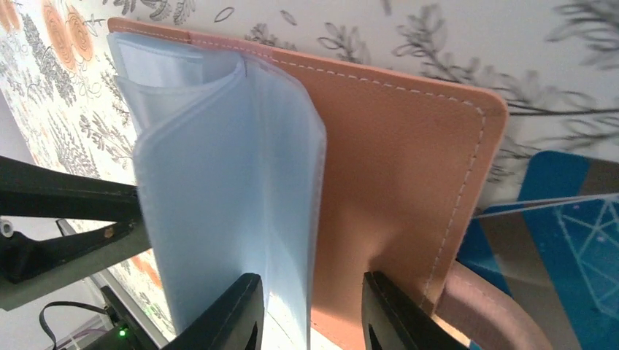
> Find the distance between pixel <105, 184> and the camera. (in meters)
0.093 meters
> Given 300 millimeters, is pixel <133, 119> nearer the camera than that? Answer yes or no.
yes
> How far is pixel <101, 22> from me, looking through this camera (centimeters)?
15.7 centimeters
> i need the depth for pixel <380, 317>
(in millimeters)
74 millimeters
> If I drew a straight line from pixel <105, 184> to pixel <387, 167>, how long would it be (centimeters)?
8.2 centimeters
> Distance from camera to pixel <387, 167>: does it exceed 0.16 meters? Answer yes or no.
no
